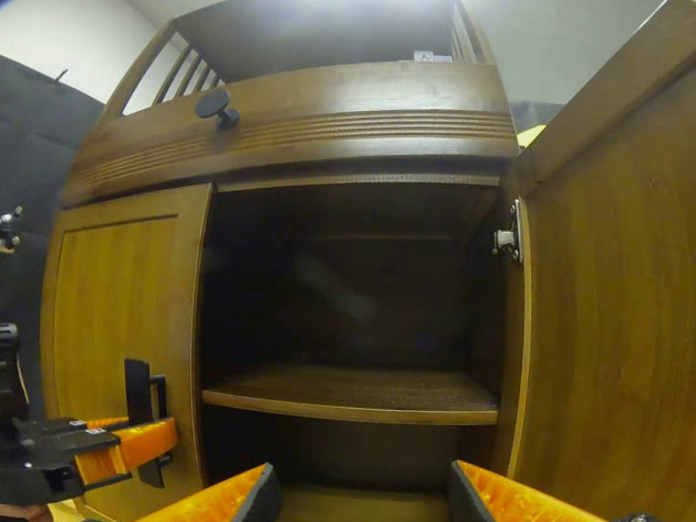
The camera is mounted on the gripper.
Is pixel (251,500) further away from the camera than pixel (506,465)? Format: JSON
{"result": false}
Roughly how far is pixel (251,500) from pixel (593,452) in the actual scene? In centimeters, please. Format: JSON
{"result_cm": 17.1}
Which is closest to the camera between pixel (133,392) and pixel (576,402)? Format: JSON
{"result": "pixel (576,402)"}
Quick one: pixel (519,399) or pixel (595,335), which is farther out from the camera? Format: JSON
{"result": "pixel (519,399)"}
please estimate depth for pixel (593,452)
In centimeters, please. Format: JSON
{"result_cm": 12.6}
